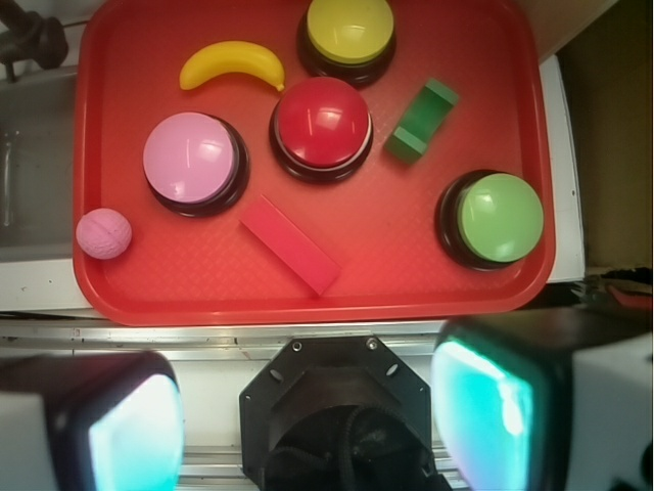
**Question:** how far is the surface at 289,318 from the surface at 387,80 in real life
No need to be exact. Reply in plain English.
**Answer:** They're about 9 in apart.

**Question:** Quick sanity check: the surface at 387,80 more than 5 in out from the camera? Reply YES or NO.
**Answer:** YES

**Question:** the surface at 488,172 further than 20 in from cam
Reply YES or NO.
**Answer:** NO

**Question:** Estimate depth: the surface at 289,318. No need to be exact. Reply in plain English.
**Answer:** Close to 11 in.

